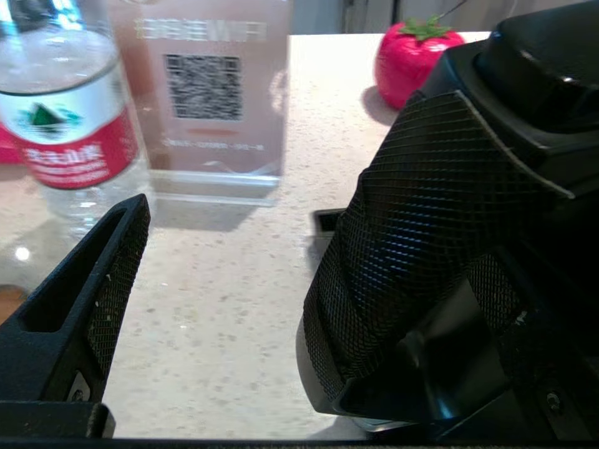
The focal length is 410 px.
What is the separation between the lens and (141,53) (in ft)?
0.774

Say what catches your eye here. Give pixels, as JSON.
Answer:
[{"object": "kettle", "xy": [522, 219]}]

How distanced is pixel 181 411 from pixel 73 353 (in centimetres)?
14.3

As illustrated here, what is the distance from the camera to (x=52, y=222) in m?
0.270

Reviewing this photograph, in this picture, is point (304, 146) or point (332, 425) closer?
point (332, 425)

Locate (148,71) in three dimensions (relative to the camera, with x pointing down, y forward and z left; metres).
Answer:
(-0.094, 0.244, 0.093)

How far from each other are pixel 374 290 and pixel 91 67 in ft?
0.530

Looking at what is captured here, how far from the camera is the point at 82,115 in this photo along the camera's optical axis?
18.3 centimetres

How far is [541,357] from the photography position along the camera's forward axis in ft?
0.282

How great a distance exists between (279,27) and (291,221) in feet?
0.409

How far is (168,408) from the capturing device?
0.198 metres

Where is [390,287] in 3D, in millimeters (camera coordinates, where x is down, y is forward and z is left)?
(15, 96, -21)

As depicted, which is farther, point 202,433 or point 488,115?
point 202,433

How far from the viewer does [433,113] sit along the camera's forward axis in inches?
3.07

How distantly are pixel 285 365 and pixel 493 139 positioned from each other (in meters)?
0.180

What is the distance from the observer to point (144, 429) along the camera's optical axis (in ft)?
0.626

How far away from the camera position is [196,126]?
0.898 ft

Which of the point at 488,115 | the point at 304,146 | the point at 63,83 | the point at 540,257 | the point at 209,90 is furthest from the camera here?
the point at 304,146
